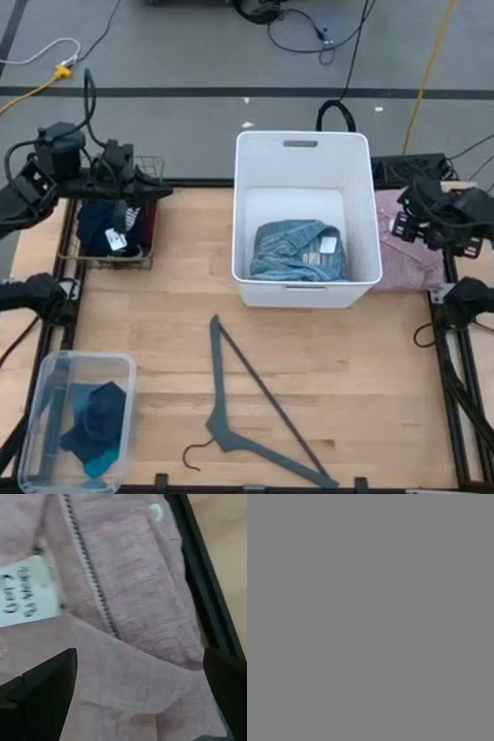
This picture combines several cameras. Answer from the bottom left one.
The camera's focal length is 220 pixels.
**Question:** Need depth of the spot at (237, 676) from the camera.
**Answer:** 7.9 centimeters

**Question:** In three-dimensional space, how far apart are the spot at (243, 553) and the spot at (48, 713)?
**Answer:** 22.7 centimeters

**Question:** Determine the distance from the spot at (6, 649) to the spot at (231, 660).
**Answer:** 14.5 centimeters

**Question:** What distance is the spot at (6, 649) from the camera at?
**Answer:** 15.7 centimeters

**Question:** which of the spot at (243, 553) and the spot at (228, 663) does the camera see from farther away
**Answer:** the spot at (243, 553)

**Question:** The spot at (209, 656) and the spot at (48, 713): which of them is farther from the lens?
**Answer:** the spot at (209, 656)

**Question:** Give me the depth of the spot at (231, 660).
**Answer:** 8.6 centimeters

